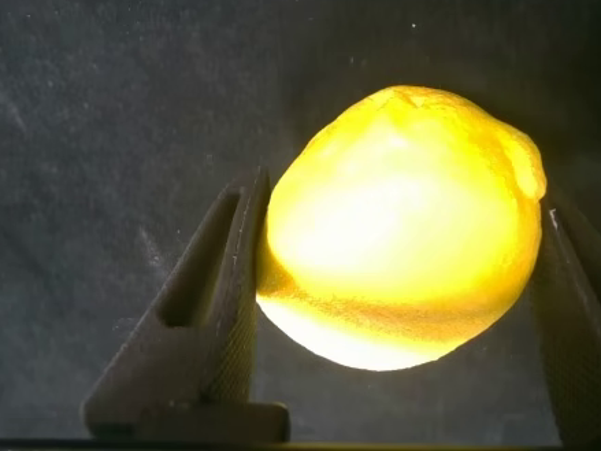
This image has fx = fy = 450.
Operator: How much is the width of the yellow lemon? Measure in inches.
Robot: 2.4 inches
Operator: how far away is the yellow lemon from the camera in this shot
Measure in inches.
Robot: 3.7 inches
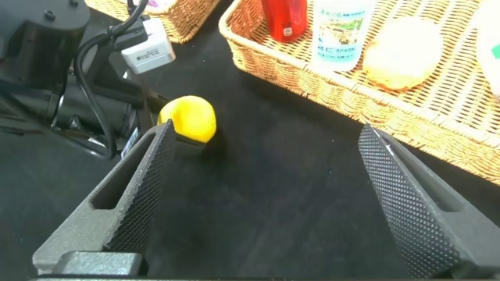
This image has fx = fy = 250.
Operator: how far away is the yellow lemon @ (190,112) from the camera in this shot
Measure in inches.
Robot: 11.7 inches
